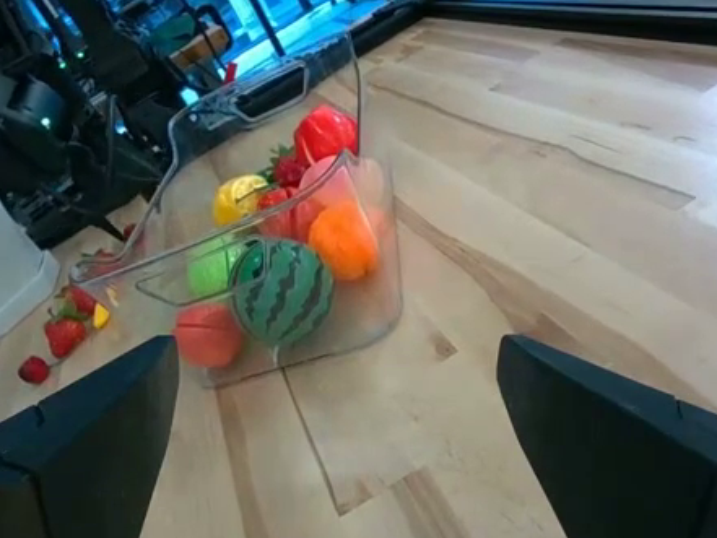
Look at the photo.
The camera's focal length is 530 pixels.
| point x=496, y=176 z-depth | 37.5 cm |
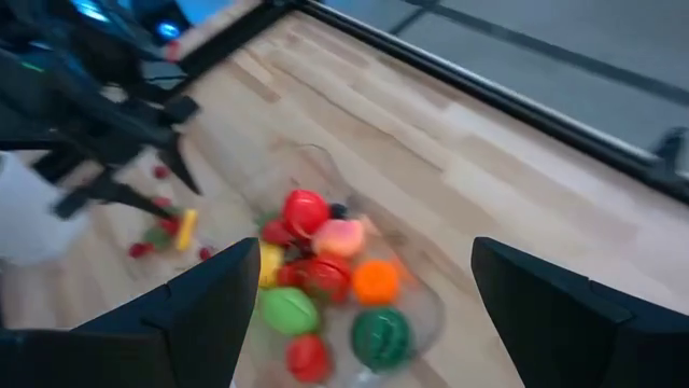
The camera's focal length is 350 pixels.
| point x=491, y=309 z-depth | 9.8 cm |
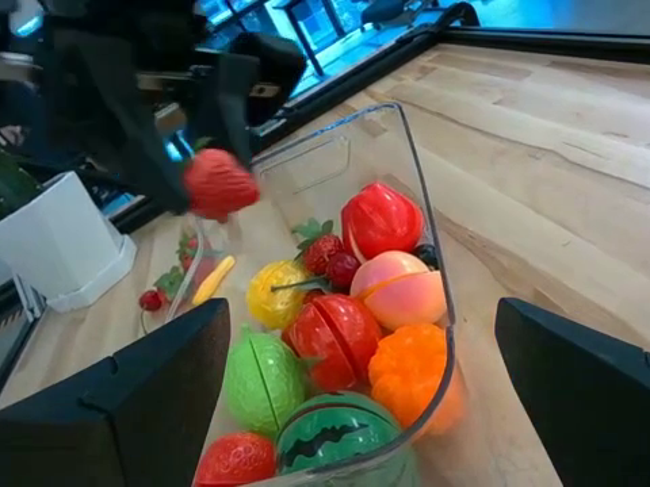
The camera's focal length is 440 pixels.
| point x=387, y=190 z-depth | 31.6 cm |
